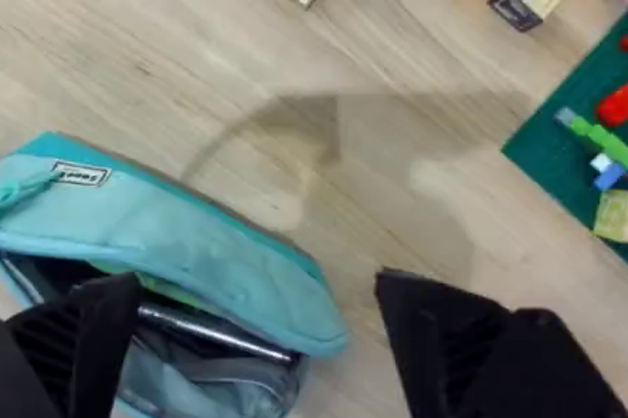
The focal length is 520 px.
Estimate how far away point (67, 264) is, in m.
0.296
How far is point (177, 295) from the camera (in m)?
0.314
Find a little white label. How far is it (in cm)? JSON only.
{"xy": [75, 174], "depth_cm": 30.0}
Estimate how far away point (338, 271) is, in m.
0.347
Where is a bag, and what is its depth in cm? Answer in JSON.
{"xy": [73, 218], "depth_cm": 26.7}
